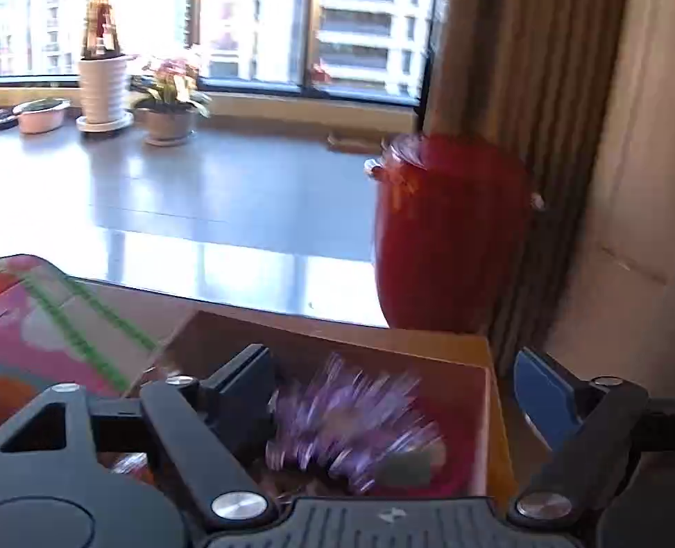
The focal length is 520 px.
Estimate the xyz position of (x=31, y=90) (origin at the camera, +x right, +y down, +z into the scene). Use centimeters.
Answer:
(-199.4, -111.1, 274.8)

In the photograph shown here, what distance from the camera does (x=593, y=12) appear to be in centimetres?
74.3

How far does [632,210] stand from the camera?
71.5 centimetres

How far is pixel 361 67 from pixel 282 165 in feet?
2.690

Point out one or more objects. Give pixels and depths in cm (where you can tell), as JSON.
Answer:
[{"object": "purple tinsel ball", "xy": [352, 430], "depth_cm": 26.1}, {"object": "box", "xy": [476, 430]}]

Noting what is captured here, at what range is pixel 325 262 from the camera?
1628mm

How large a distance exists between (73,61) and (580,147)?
9.896 ft

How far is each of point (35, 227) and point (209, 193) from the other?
720mm

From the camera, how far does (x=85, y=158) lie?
7.483 feet

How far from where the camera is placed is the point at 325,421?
0.263 metres

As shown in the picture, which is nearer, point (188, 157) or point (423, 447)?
point (423, 447)

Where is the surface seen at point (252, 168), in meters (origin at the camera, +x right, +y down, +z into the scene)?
(-0.383, -0.467, 2.262)

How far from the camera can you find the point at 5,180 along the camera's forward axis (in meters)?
2.025

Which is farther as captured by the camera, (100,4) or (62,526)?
(100,4)

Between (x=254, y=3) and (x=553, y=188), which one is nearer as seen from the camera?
(x=553, y=188)

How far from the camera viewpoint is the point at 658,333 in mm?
740

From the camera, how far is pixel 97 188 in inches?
79.06

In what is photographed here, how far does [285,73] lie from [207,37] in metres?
0.516
